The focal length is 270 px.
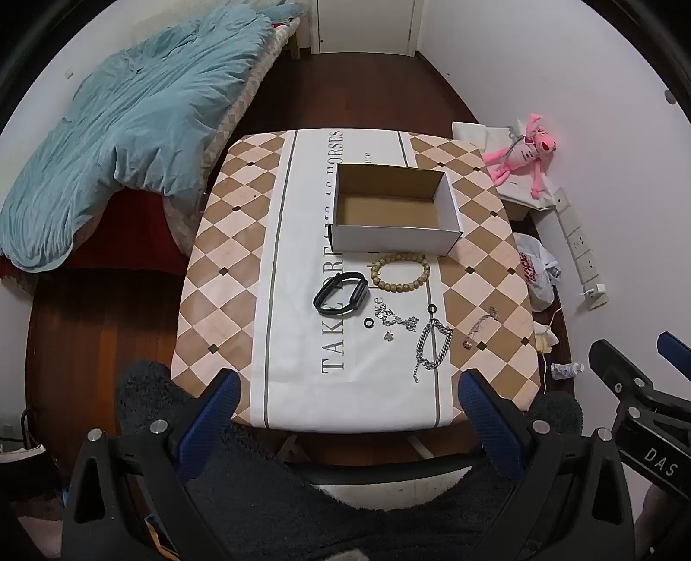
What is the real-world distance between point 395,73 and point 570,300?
193.9 centimetres

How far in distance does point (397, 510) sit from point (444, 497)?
0.066 m

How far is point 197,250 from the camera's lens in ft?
1.287

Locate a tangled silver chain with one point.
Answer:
(397, 320)

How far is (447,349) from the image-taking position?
34.2cm

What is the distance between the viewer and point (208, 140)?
0.458 m

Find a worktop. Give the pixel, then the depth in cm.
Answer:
(475, 207), 43.4 cm

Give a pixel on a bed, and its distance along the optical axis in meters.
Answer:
(239,109), 0.600 meters

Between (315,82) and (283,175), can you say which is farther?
(315,82)

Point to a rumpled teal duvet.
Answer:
(130, 130)

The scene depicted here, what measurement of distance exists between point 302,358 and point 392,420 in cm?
14.3

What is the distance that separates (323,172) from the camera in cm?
45.4

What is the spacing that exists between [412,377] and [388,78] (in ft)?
6.623

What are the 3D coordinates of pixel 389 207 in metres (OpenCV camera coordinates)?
(0.072, -0.143, 0.424)

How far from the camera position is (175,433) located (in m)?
0.062

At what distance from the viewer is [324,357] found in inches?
13.34

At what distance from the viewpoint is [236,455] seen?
0.266 meters

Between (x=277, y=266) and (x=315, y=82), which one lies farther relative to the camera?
(x=315, y=82)

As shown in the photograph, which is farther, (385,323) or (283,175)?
(283,175)

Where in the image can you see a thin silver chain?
(492,313)

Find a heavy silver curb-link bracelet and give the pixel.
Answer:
(432, 345)

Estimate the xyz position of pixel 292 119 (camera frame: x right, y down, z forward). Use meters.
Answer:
(-0.302, -0.959, 1.208)

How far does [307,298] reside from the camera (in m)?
0.367
